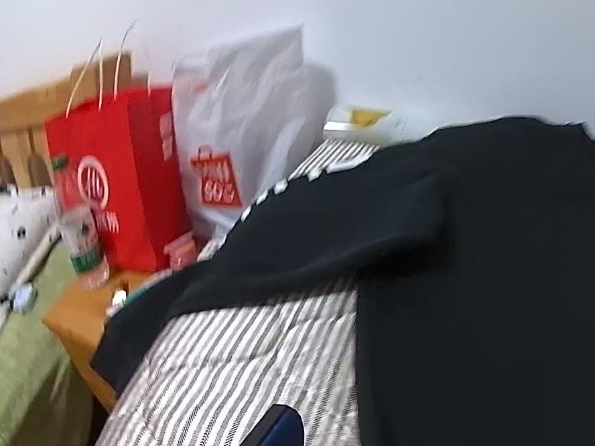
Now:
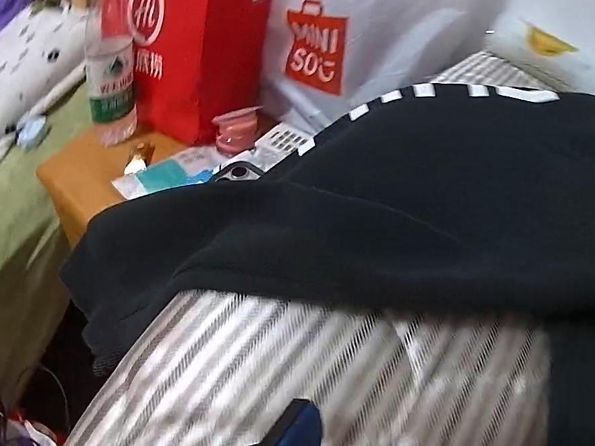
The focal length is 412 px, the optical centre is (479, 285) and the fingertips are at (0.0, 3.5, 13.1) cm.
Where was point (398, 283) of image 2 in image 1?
[290, 279]
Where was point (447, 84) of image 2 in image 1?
[296, 178]
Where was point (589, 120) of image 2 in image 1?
[395, 163]
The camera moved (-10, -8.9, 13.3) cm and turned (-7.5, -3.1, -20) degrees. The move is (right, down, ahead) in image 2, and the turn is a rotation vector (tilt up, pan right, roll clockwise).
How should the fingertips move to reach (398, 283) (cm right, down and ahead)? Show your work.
Same point in image 1: (290, 279)
Lens distortion: too large to triangulate
Depth ≈ 14.8 cm
Right of the camera = (x - centre x) * depth / focal length = (398 - 479) * 14.8 / 412 = -2.9 cm
Down from the camera = (y - centre y) * depth / focal length = (283 - 285) * 14.8 / 412 = -0.1 cm
From the fingertips = (right, down, depth) - fingertips = (-2.9, -0.1, 14.8) - (0.0, 3.5, 13.1) = (-2.9, -3.6, 1.7) cm
Would the fingertips close on that exact spot? no
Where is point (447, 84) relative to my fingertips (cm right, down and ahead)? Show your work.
Same point in image 1: (296, 178)
Lens distortion: too large to triangulate
Depth ≈ 28.0 cm
Right of the camera ≈ -2.3 cm
Down from the camera ≈ -15.0 cm
From the fingertips = (right, down, depth) - fingertips = (-2.3, -15.0, 28.0) - (0.0, 3.5, 13.1) = (-2.3, -18.5, 14.9) cm
Would the fingertips close on that exact spot? no
